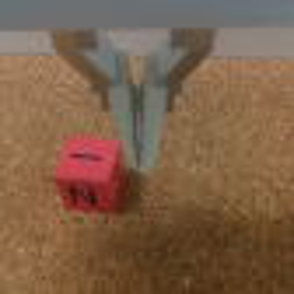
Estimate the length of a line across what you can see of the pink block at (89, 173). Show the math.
True size ≈ 4.4 cm
Edges: (89, 138), (89, 208)
Apparent size = 208 − 138 = 70 px
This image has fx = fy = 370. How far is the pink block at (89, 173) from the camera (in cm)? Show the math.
Distance = focal length × true size / apparent size = 370 × 4.4 / 70 = 23.3 cm
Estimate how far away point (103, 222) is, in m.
0.239
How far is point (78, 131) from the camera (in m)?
0.295
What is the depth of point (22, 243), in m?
0.231
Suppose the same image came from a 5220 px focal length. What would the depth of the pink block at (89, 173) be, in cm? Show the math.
Distance = focal length × true size / apparent size = 5220 × 4.4 / 70 = 328.1 cm
